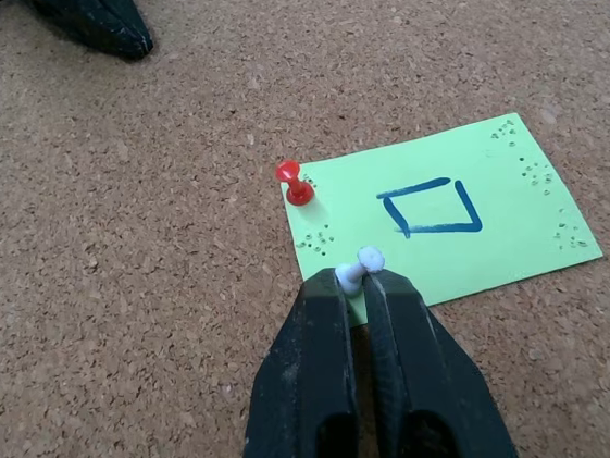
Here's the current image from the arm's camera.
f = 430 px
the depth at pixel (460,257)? 111 millimeters.
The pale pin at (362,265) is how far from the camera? 99 millimeters.
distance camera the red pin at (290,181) 115 millimeters.
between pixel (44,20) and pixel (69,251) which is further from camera Pixel (44,20).
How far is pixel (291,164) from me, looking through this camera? 116 millimeters.
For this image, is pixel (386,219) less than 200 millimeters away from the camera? Yes.
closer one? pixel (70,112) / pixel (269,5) Pixel (70,112).
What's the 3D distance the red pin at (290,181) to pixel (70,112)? 88 millimeters.
